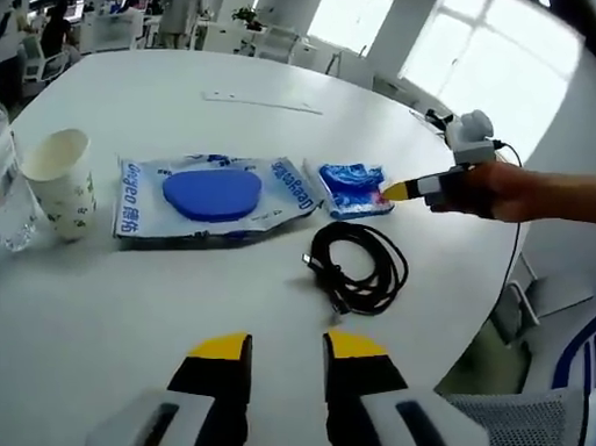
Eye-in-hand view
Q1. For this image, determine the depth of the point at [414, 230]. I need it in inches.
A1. 14.0 inches

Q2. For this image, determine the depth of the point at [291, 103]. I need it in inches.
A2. 21.5 inches

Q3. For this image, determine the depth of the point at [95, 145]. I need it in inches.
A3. 9.4 inches

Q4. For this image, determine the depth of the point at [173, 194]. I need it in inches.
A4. 8.6 inches

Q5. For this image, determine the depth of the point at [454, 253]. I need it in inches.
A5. 14.3 inches

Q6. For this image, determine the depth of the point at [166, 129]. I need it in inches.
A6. 12.2 inches

